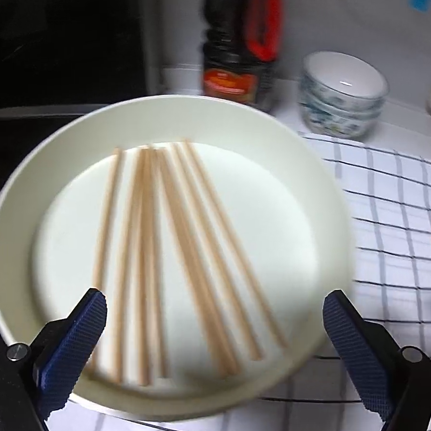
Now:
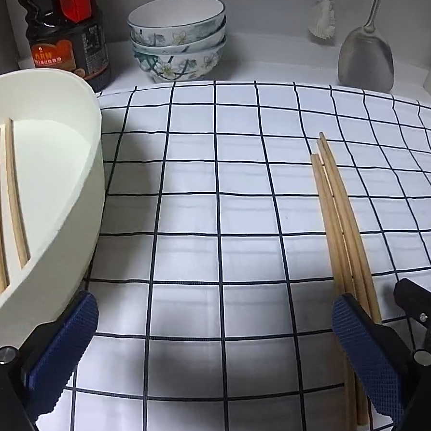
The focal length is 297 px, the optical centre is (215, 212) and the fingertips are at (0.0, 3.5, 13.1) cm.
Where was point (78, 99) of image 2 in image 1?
[289, 147]
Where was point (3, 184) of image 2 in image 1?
[207, 208]
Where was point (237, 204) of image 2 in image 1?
[391, 261]
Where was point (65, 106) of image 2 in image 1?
[266, 148]
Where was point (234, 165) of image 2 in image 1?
[387, 228]
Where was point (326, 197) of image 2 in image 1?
out of view
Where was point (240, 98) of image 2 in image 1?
[387, 167]
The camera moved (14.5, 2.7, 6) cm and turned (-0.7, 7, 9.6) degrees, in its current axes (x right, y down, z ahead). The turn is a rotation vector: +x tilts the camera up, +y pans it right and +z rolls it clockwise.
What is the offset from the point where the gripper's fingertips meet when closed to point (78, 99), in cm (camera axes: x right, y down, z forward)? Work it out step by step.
Same point in image 1: (289, 147)
Lens distortion: too large to triangulate
Depth ≈ 21.6 cm
Right of the camera ≈ -11.4 cm
Down from the camera ≈ -9.4 cm
From the fingertips = (right, down, depth) - fingertips = (-11.4, -9.4, 21.6) - (0.0, 3.5, 13.1) = (-11.4, -12.9, 8.5) cm
Is that point where the fingertips would close? no
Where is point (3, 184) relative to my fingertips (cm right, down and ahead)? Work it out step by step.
Same point in image 1: (207, 208)
Lens distortion: too large to triangulate
Depth ≈ 21.4 cm
Right of the camera ≈ -18.9 cm
Down from the camera ≈ -2.5 cm
From the fingertips = (right, down, depth) - fingertips = (-18.9, -2.5, 21.4) - (0.0, 3.5, 13.1) = (-18.9, -6.0, 8.3) cm
Is that point where the fingertips would close? no
